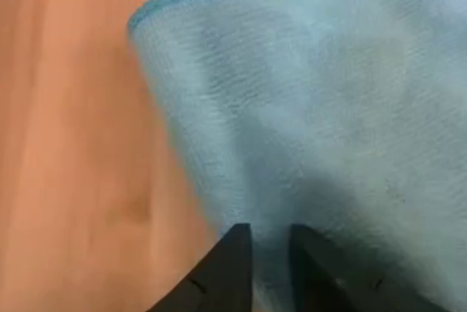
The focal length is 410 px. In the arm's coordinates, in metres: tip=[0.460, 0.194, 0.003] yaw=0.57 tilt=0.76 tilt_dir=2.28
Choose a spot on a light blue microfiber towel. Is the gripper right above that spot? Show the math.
Light blue microfiber towel: at (396, 84)
Where the gripper would land: (280, 241)
Gap right in the image ≈ 0.037 m
Gap up in the image ≈ 0.048 m
Image right, in the arm's axes = (cos(yaw), sin(yaw)) = (cos(0.57), sin(0.57)) = (0.842, 0.540)
Image up, in the arm's axes = (-sin(yaw), cos(yaw)) = (-0.540, 0.842)
Move = gap right × image right + gap up × image up = 0.037 × (0.842, 0.540) + 0.048 × (-0.540, 0.842) = (0.005, 0.060) m
Goal = tip + move = (0.460, 0.194) + (0.005, 0.060) = (0.465, 0.254) m
Distance to move = √(0.005² + 0.060²) = 0.060 m
Lined up (within 0.02 m)? 0.060 ≥ 0.02, so no
